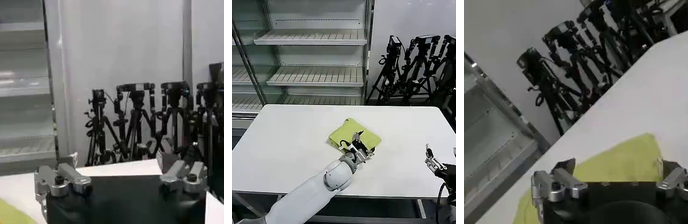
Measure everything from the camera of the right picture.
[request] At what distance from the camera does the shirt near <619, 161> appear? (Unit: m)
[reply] around 0.286 m
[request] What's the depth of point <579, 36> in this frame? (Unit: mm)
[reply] around 1307 mm
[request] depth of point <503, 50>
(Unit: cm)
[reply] around 143.1 cm
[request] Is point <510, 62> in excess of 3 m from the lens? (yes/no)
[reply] no
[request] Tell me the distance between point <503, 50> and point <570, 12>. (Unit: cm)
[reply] around 63.9 cm
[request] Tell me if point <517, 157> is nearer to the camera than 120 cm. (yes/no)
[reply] yes
